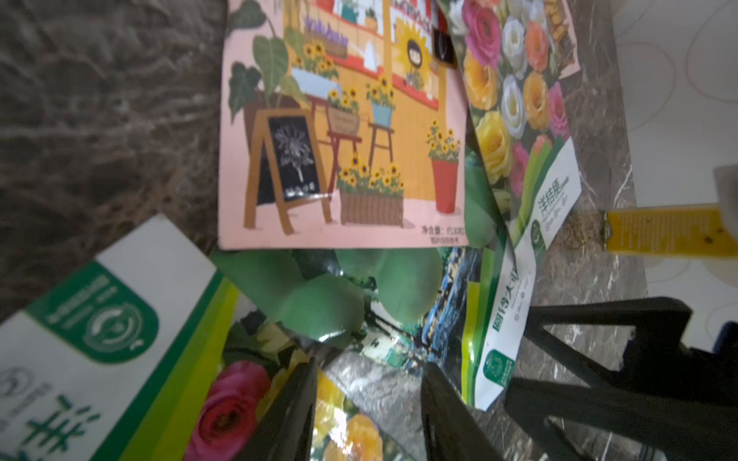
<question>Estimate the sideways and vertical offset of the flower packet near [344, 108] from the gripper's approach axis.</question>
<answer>0.8 cm left, 8.2 cm up</answer>
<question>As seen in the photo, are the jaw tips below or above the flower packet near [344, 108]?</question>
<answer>below</answer>
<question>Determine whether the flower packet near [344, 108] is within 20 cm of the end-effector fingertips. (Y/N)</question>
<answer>Y</answer>
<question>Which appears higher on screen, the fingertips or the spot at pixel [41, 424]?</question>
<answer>the fingertips</answer>
